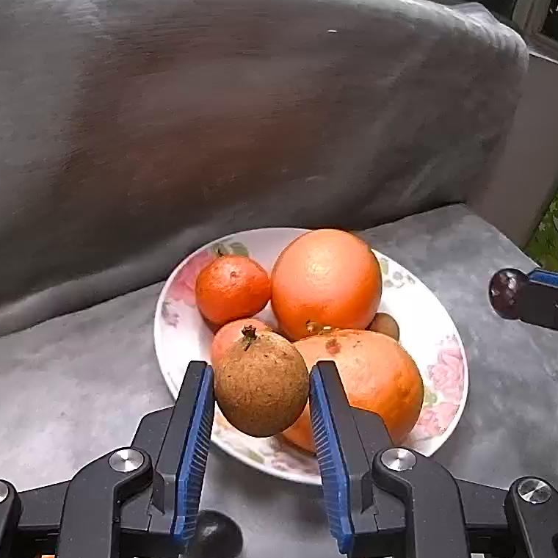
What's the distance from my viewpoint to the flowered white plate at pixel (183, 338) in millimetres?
229 millimetres

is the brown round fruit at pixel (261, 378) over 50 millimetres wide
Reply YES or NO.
NO

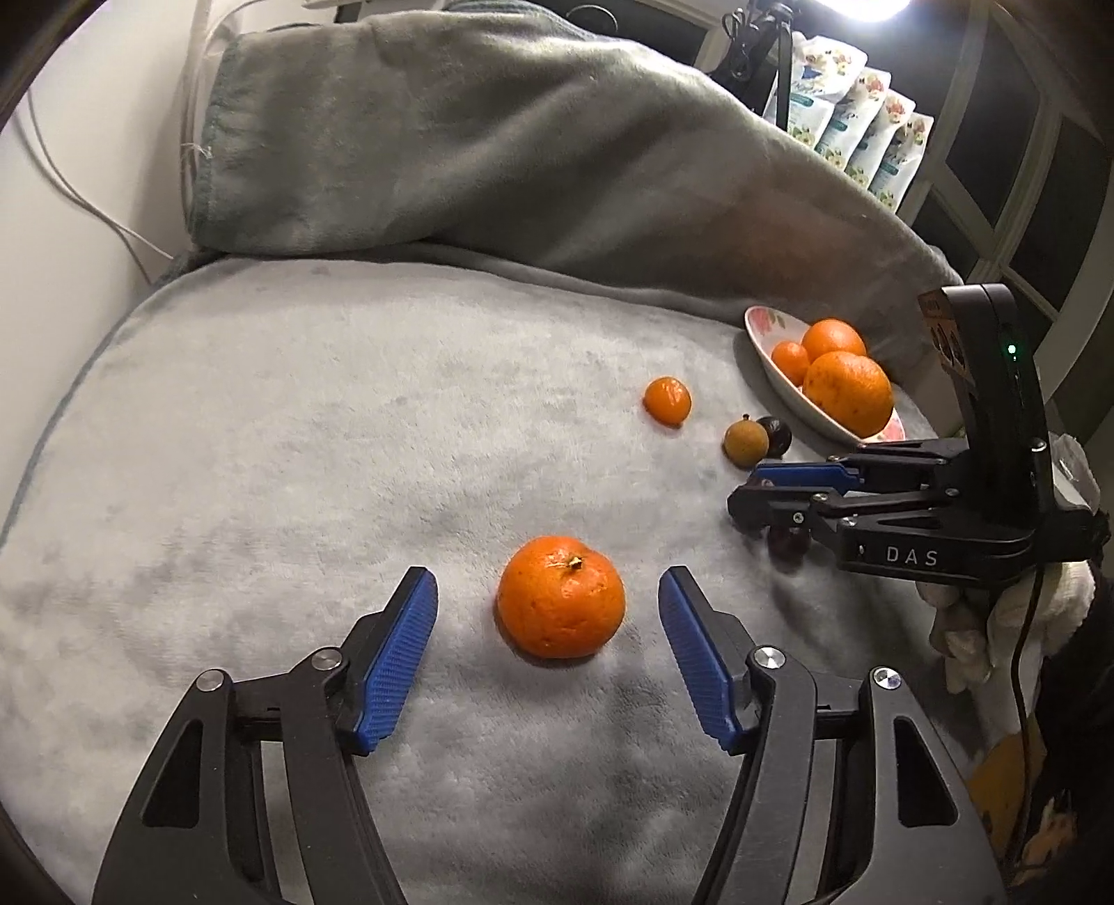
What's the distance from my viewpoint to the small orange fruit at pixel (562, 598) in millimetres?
115 millimetres

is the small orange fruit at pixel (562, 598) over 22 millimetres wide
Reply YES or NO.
YES

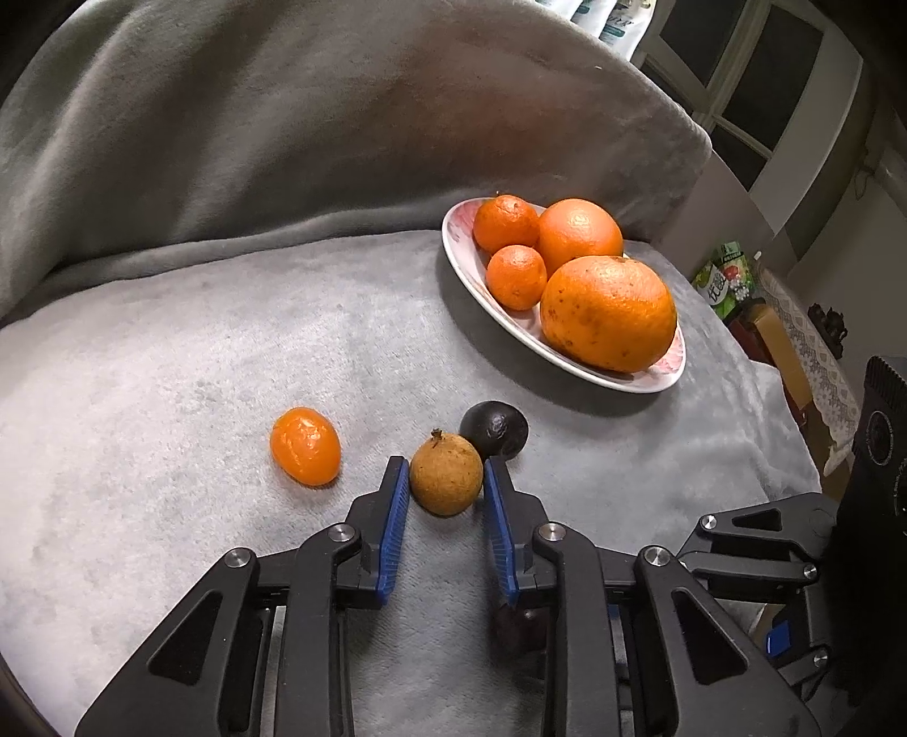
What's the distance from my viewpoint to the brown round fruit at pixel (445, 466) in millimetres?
111 millimetres

